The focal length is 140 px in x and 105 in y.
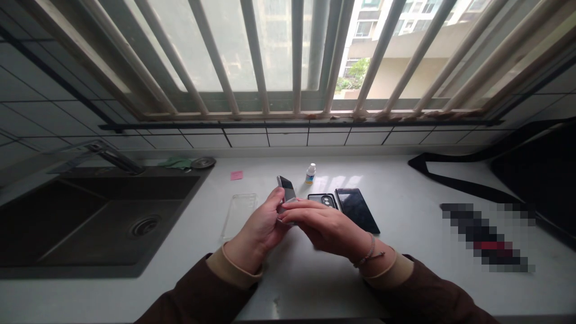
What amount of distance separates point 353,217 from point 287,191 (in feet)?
0.630

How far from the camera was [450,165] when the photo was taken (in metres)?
0.519

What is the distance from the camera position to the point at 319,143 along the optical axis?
0.569 metres

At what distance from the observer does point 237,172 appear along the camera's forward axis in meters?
0.516

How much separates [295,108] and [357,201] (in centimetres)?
42.2

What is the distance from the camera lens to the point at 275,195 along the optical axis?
0.966 ft

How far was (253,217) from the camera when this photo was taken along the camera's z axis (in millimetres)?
265

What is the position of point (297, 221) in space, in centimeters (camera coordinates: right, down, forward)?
(0.8, 12.8, 23.3)

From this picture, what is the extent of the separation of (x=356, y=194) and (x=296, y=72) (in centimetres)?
47.6

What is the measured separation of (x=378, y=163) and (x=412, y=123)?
0.209 metres

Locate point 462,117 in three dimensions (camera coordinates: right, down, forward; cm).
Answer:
(56.1, -20.1, 47.7)

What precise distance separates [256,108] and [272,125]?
86mm

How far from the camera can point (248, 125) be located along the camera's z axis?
0.497 metres

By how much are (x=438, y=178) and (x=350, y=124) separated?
381 millimetres

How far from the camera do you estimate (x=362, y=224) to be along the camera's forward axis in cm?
35.3

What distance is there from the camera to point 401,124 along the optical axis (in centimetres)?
50.4

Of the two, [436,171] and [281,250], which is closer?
[281,250]

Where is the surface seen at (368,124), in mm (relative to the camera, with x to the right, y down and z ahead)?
(262, -177, 498)

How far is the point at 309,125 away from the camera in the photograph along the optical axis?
0.496 m
